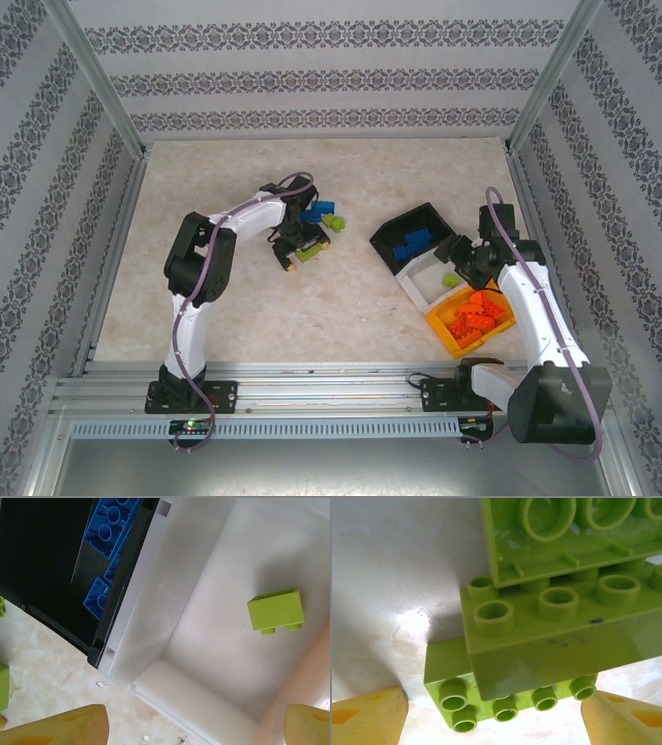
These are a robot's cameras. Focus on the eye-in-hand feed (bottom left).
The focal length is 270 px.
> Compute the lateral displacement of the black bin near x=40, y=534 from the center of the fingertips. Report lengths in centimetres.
11.9 cm left
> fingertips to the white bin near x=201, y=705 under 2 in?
nope
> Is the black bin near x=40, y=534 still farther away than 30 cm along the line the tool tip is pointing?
nope
